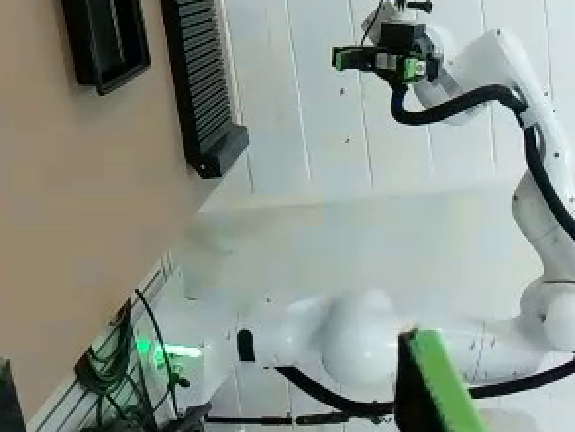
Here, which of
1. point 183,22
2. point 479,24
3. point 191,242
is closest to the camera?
point 183,22

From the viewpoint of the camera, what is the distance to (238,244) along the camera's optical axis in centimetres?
227.9

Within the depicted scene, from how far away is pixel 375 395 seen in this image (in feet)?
3.687

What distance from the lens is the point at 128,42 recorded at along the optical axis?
2.475 ft

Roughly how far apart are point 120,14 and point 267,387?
1.907 meters

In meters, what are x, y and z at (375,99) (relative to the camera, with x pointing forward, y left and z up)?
(2.105, -0.268, 0.347)

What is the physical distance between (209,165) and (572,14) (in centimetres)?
145.3

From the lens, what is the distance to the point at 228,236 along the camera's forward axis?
227.7 cm

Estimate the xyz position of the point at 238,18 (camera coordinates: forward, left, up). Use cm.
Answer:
(210.2, 14.6, 59.9)

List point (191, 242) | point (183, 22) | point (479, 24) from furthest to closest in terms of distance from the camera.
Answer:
point (191, 242) > point (479, 24) > point (183, 22)

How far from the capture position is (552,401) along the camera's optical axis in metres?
2.348

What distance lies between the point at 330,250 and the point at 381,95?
1.661ft

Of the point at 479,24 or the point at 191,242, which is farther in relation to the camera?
the point at 191,242

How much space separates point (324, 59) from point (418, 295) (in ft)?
2.593

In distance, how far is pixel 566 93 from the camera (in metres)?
2.006

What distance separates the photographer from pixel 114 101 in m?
0.749

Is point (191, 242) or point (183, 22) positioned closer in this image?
point (183, 22)

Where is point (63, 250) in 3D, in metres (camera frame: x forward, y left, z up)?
(0.628, 0.203, -0.034)

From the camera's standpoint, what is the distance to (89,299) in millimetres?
670

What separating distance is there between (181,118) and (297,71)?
4.018 feet

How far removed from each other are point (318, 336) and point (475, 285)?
3.842ft

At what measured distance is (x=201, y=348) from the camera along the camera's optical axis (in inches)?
44.61
